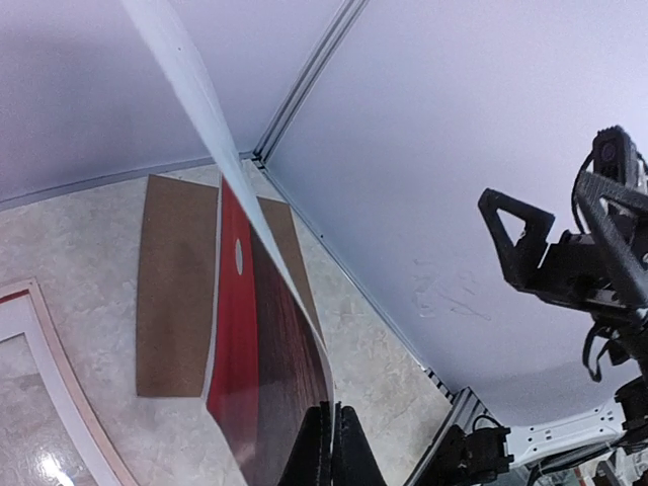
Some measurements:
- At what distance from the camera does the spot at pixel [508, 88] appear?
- I'd say 507 mm.
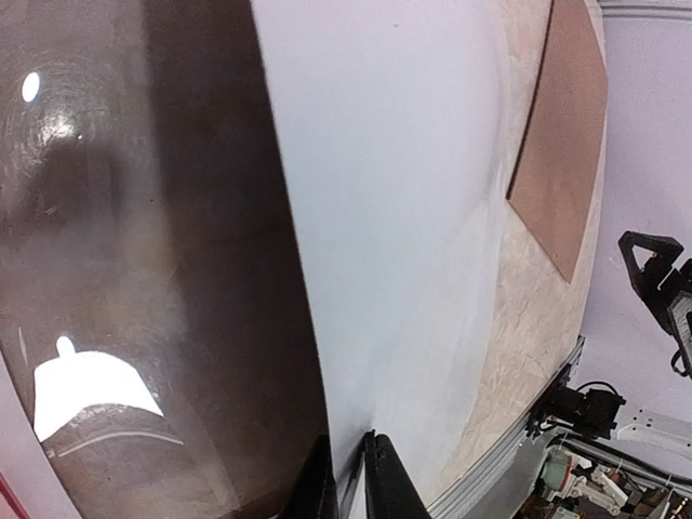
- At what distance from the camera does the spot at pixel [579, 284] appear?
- I'd say 597 mm.
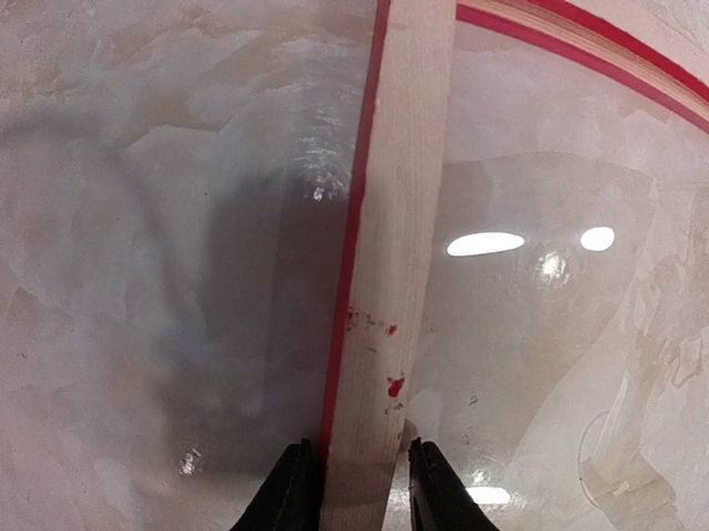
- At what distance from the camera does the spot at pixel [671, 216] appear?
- I'd say 108 mm.
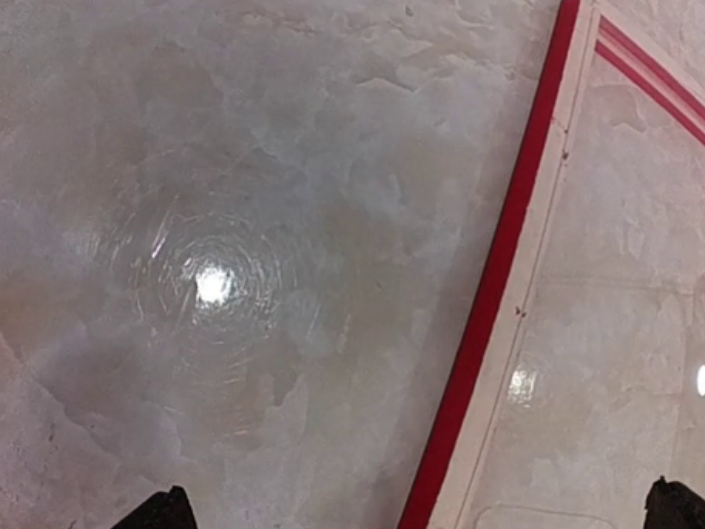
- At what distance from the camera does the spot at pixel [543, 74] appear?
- I'd say 251 mm.
